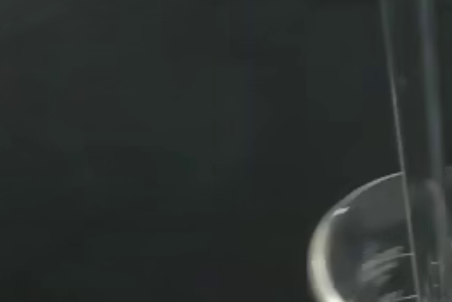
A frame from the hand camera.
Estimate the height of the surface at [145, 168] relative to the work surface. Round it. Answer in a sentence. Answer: Its height is 0 centimetres.
